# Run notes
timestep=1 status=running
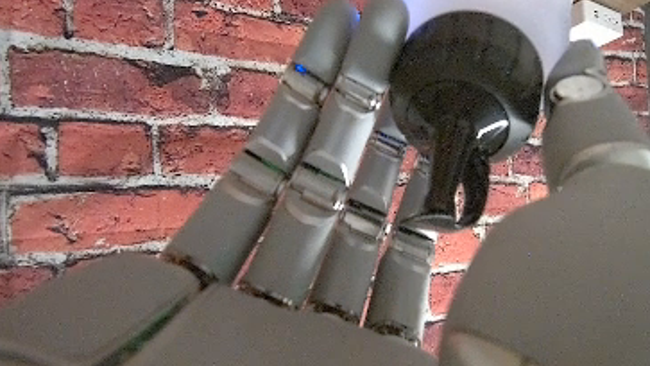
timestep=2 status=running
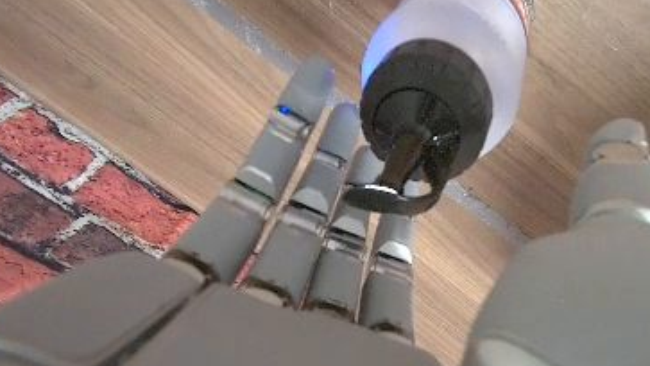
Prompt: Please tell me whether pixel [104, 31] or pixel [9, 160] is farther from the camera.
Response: pixel [9, 160]

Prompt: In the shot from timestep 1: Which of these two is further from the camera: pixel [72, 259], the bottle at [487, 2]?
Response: pixel [72, 259]

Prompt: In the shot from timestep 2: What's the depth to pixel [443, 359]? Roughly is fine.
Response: approximately 489 millimetres

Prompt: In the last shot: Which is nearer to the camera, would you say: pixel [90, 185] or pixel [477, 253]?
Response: pixel [477, 253]

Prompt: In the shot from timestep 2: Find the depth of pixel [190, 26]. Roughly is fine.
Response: approximately 365 millimetres

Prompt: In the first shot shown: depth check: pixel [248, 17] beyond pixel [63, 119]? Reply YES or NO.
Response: YES

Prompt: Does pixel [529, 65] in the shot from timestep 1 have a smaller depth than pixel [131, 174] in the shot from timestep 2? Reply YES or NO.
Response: YES

